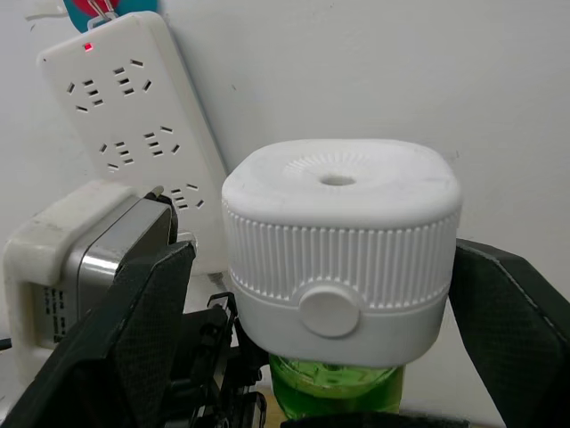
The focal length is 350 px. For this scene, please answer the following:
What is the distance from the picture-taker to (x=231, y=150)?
250mm

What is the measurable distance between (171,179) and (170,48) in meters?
0.09

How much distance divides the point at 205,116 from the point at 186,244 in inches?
6.70

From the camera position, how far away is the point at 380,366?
0.08m

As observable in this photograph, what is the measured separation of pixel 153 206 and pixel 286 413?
0.254ft

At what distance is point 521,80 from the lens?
181 mm

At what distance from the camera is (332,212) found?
0.07 m

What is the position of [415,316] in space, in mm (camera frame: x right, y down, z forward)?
(28, 22, 74)

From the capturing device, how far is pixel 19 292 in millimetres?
91

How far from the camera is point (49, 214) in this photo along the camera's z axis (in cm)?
9.9

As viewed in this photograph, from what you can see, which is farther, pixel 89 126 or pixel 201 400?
pixel 89 126

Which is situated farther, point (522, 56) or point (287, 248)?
point (522, 56)

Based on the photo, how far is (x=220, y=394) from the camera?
12.1 centimetres

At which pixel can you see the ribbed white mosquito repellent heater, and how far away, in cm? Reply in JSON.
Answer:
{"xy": [339, 242], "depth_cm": 6.8}

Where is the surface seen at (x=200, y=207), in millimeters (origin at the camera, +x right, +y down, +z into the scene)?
(-62, -5, 254)

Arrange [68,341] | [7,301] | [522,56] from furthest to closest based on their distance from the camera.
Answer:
[522,56], [7,301], [68,341]

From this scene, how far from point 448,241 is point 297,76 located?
16.9cm

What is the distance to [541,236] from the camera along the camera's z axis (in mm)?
218
